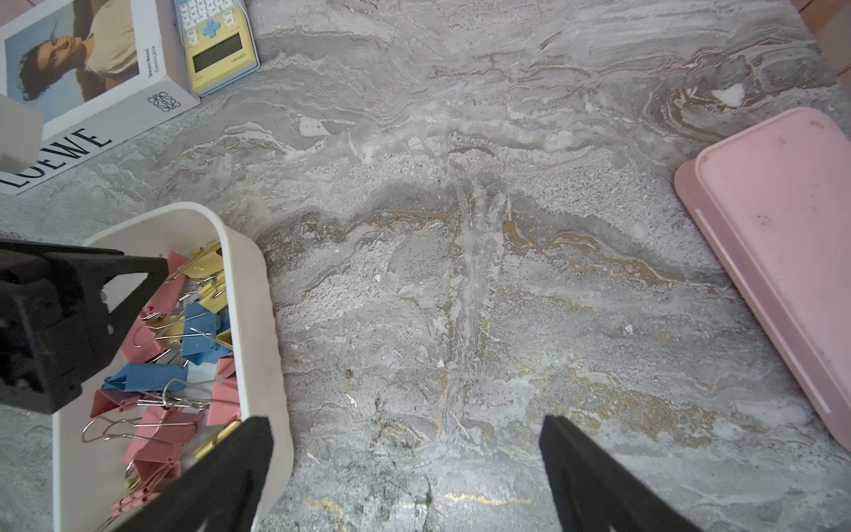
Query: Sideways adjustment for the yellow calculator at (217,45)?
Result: Measured sideways from the fingers, the position of the yellow calculator at (217,45) is 21.4 cm to the left.
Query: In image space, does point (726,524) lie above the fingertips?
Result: No.
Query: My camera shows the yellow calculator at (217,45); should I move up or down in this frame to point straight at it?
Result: In the camera picture, the jaws need to travel toward the yellow calculator at (217,45) by going up.
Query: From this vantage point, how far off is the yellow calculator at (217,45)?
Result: From where the picture was taken, the yellow calculator at (217,45) is about 32.9 cm away.
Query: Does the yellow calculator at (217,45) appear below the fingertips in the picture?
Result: No.
